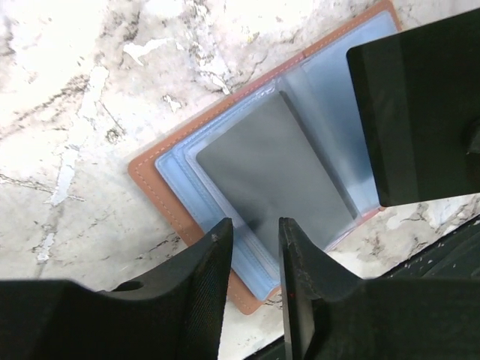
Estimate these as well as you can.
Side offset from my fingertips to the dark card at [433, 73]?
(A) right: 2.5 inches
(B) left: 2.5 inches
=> (A) right: 2.5 inches
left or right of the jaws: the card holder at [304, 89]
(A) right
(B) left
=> (A) right
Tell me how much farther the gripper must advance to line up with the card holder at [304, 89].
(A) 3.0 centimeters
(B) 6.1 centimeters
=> (B) 6.1 centimeters
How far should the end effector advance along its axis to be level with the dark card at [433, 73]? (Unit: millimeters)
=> 21 millimeters
